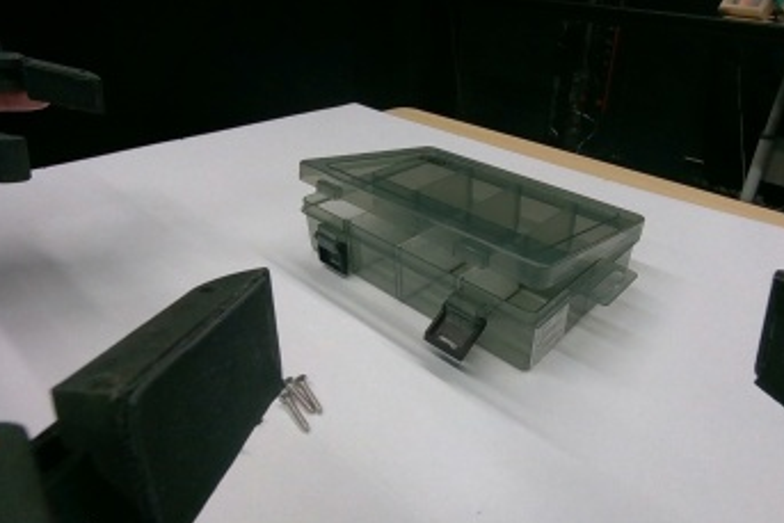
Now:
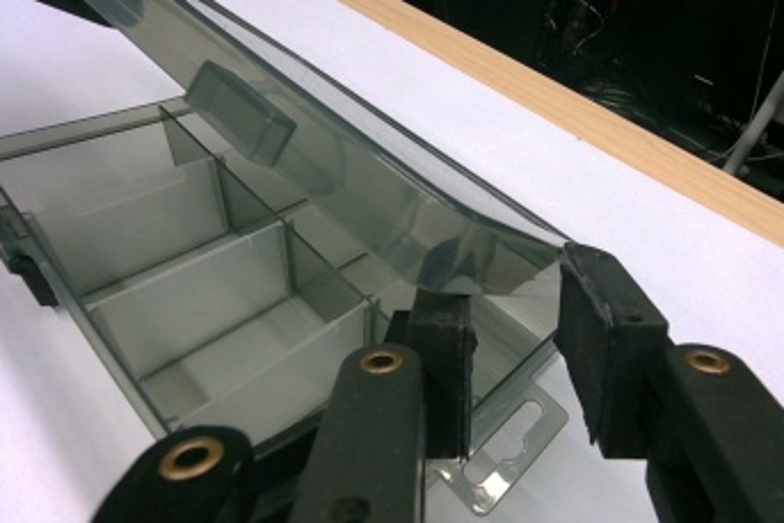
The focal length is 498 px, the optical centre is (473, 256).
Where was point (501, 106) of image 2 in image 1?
[550, 168]
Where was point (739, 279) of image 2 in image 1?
[727, 237]
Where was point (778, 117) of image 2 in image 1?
[766, 178]
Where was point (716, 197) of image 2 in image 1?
[708, 207]
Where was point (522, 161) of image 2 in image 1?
hidden
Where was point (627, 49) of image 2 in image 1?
[622, 144]
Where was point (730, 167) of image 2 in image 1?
hidden
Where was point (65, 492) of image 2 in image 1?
[394, 339]
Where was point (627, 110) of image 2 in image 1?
hidden
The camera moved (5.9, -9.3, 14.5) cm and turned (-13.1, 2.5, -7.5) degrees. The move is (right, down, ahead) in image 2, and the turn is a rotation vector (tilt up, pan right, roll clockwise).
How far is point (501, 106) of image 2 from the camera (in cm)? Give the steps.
Same point in image 1: (550, 168)
Lens distortion: small
Corrected for the turn = (550, 168) rotated by (13.1, -2.5, 7.5) degrees = (552, 55)
Disparity in x = 552 − 501 = 51 px
Pixels from centre = 552 − 473 = 79 px
Depth = (focal length × move right − pixels from centre × move ahead) ÷ disparity = (498 × 5.9 − 79 × 14.5) ÷ 51 = (2938.2 − 1145.5) ÷ 51 = 1792.7 ÷ 51 = 35.2 cm
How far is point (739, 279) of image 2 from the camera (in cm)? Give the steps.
Same point in image 1: (727, 237)
Lens distortion: small
Corrected for the turn = (727, 237) rotated by (13.1, -2.5, 7.5) degrees = (715, 155)
Disparity in y = 155 − 279 = -124 px
Pixels from centre = 155 − 256 = -101 px
Depth = (focal length × move down − pixels from centre × move ahead) ÷ disparity = (498 × (-9.3) − (-101) × 14.5) ÷ (-124) = (-4631.4 − (-1464.5)) ÷ (-124) = -3166.9 ÷ (-124) = 25.5 cm
